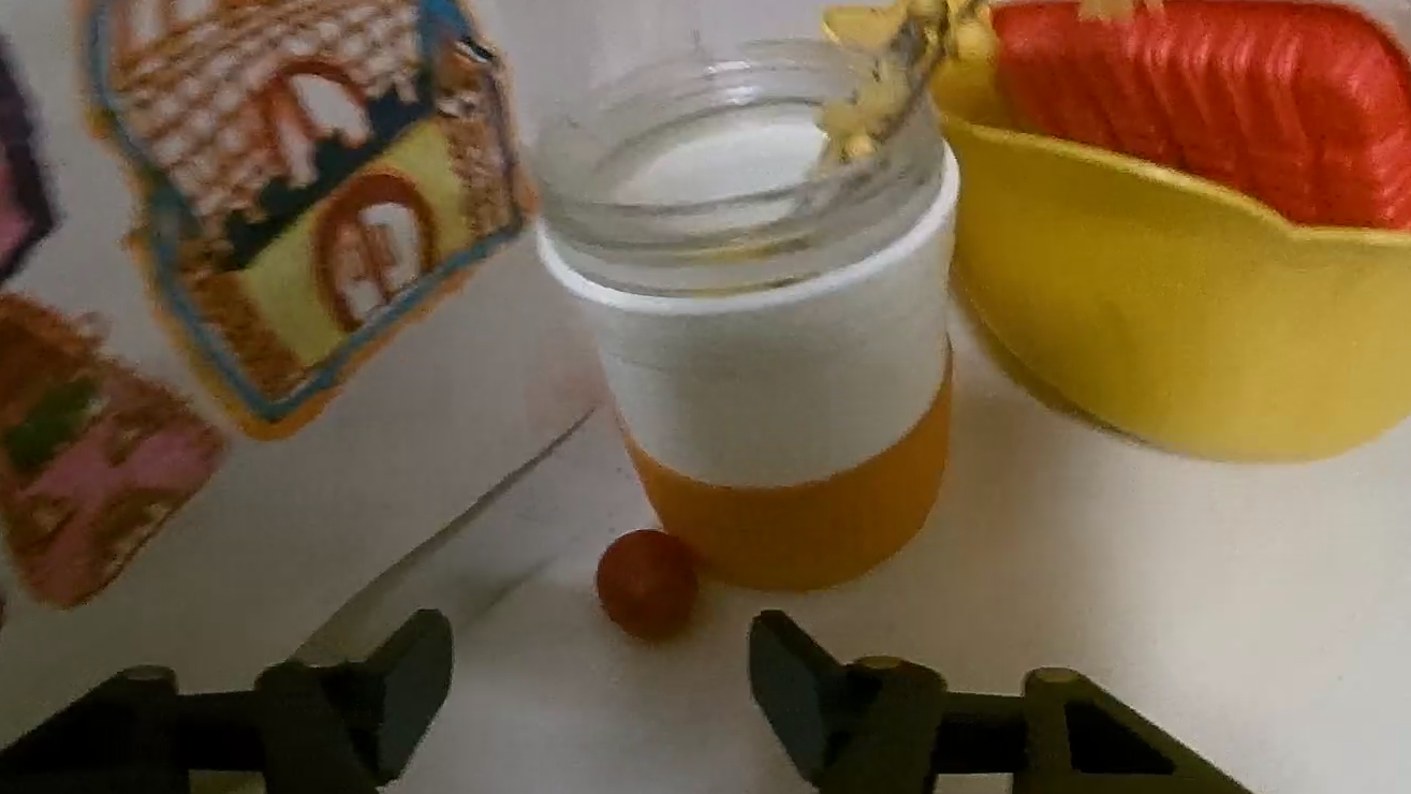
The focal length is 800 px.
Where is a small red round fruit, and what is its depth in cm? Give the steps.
Position in the image: (645, 578)
Edge pixels: (630, 634), (663, 532)
Size in pixels = √((663 - 630)² + (634 - 532)²) = 107 px
True size ≈ 2.6 cm
Depth = focal length × true size / size in pixels = 800 × 2.6 / 107 = 19.4 cm
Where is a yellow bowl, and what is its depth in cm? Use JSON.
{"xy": [1200, 322], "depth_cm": 12.5}
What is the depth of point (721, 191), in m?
0.140
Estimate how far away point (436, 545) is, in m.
0.199
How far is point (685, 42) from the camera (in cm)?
17.9
